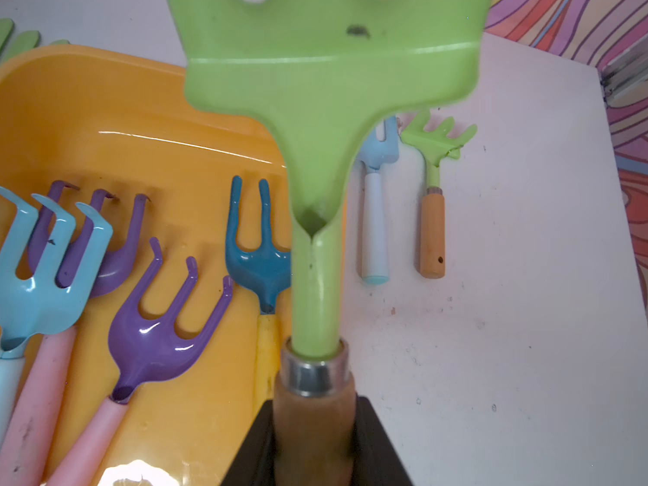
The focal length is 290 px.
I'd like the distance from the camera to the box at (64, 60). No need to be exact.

Looks like 8 in.

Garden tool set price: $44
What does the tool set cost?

The garden tool set costs $44.

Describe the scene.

A green tool with a wooden handle is held up close to the camera by a dark gripper. Below it, an orange tray holds several colorful toy garden forks or rakes. Two more small tools lie on a pale tabletop to the right, with a colorful patterned surface beyond.

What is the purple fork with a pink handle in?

It is in the orange tray.

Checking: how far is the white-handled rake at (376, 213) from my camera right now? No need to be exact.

The depth is 11 in.

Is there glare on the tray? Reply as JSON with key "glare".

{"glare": true}

